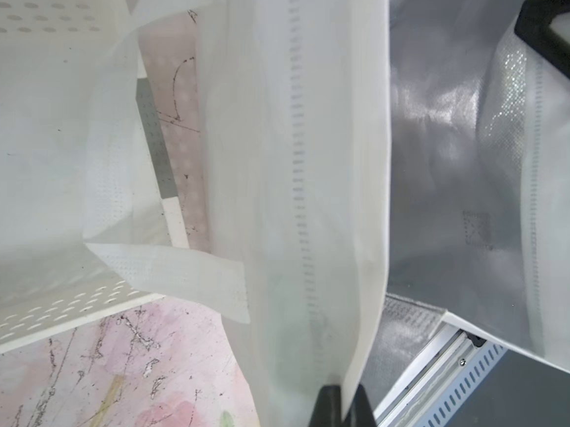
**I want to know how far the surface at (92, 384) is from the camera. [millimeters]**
The surface at (92, 384) sits about 331 mm away.

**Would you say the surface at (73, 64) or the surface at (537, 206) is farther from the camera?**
The farther one is the surface at (73, 64).

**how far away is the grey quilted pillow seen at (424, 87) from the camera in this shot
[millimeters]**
There isn't a grey quilted pillow in this view.

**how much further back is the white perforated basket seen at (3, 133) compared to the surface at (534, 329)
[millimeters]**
123 mm more distance.

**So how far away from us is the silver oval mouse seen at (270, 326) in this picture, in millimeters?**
I don't see the silver oval mouse anywhere in the frame.

